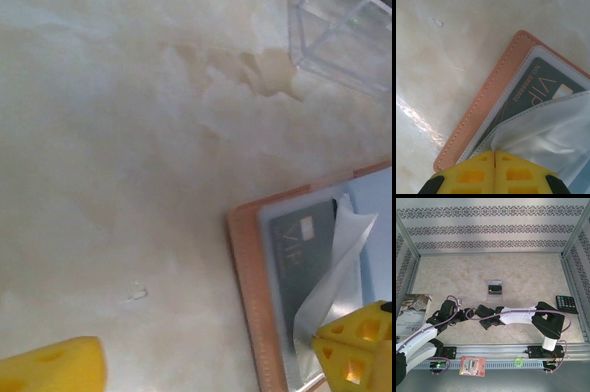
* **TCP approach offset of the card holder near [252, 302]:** 8 centimeters
